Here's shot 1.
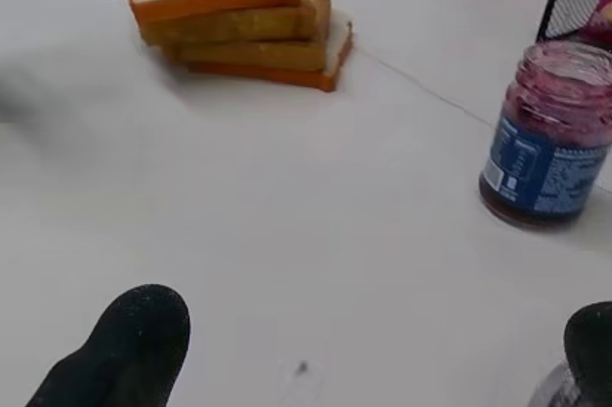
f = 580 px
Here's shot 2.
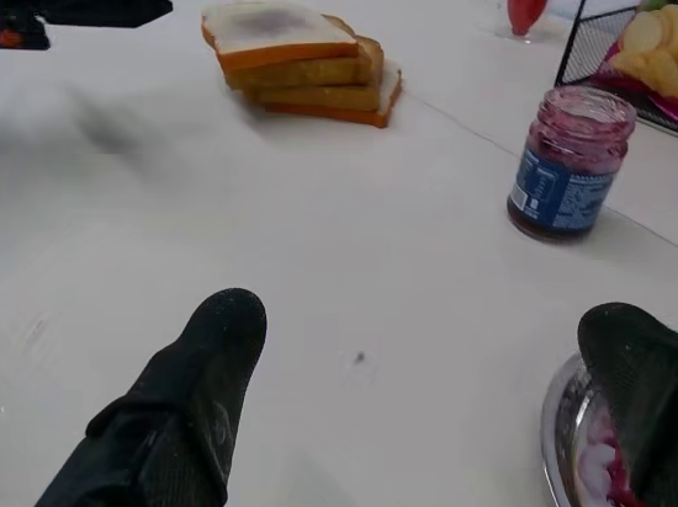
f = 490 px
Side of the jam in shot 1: right.
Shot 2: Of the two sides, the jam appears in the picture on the right.
